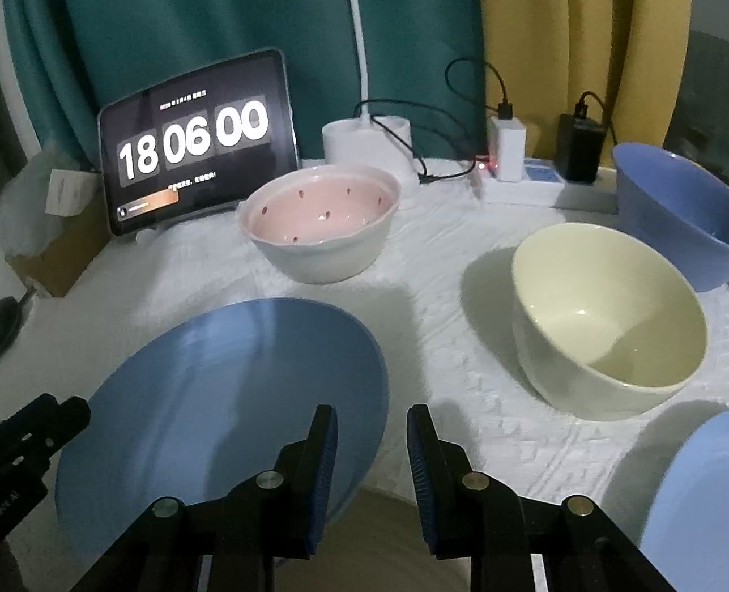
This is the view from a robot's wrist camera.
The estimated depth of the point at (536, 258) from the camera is 177 millimeters.
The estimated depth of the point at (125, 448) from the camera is 152 millimeters.
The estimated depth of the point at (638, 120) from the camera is 264 millimeters.
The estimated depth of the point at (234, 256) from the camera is 303 millimeters.
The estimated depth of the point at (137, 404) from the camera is 172 millimeters.
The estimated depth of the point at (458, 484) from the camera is 72 millimeters.
